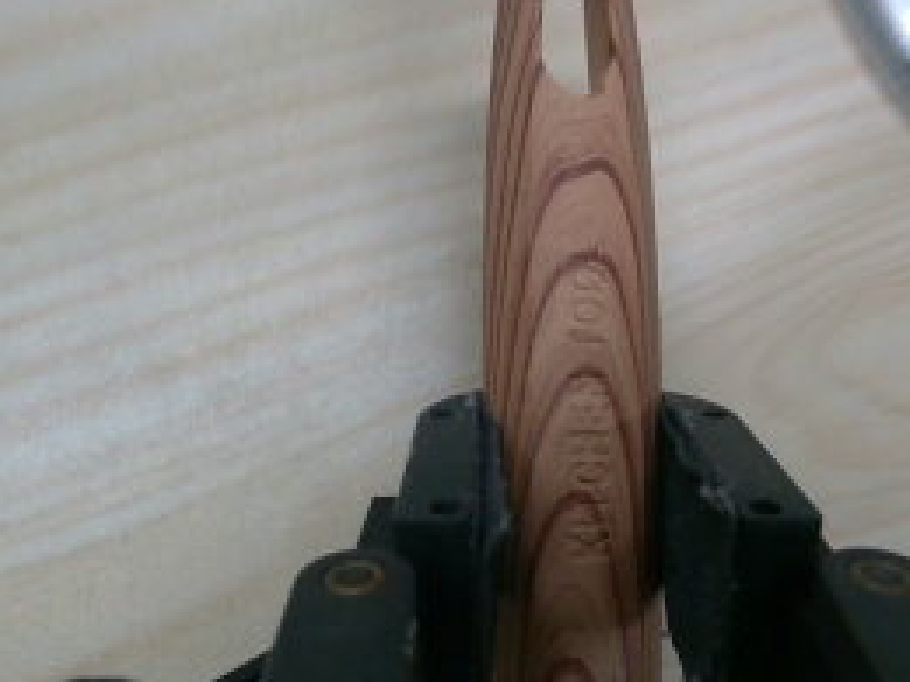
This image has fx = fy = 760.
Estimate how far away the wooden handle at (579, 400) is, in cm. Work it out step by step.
Real size ≈ 2.1 cm
Opposite edges: (491, 400), (656, 400)
Size in the image = 656 - 491 = 165 px
Distance = focal length * real size / size in the image = 760 * 2.1 / 165 = 9.7 cm
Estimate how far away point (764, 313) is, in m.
0.14
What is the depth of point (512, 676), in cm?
9.5
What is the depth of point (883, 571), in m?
0.07
